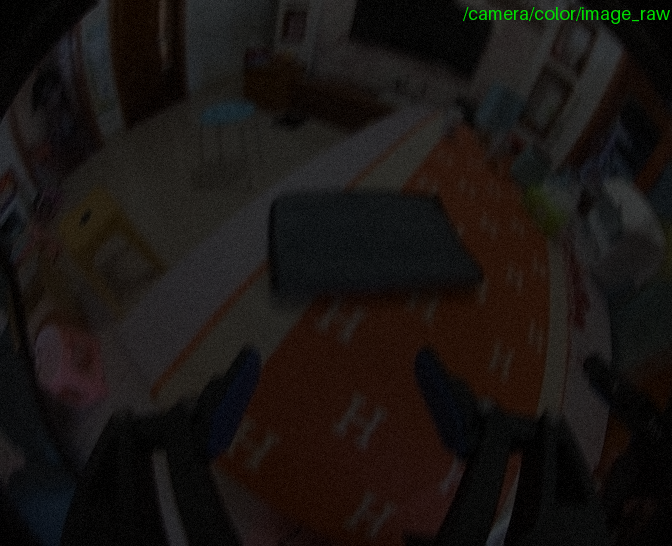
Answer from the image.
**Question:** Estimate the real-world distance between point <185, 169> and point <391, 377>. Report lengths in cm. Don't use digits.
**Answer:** one hundred eighty-eight centimetres

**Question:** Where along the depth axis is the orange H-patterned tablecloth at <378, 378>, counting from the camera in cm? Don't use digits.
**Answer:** twenty-seven centimetres

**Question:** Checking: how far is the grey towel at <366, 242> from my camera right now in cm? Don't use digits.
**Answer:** thirty-four centimetres

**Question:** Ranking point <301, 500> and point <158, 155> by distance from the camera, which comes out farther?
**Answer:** point <158, 155>

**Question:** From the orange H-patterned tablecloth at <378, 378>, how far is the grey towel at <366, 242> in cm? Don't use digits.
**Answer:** eighteen centimetres

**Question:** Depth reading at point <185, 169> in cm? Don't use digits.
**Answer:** one hundred forty-seven centimetres

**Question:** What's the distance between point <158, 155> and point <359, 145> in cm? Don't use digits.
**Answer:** one hundred ninety-five centimetres

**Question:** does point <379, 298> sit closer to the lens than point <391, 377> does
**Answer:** no

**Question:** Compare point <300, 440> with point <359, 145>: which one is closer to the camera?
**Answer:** point <300, 440>

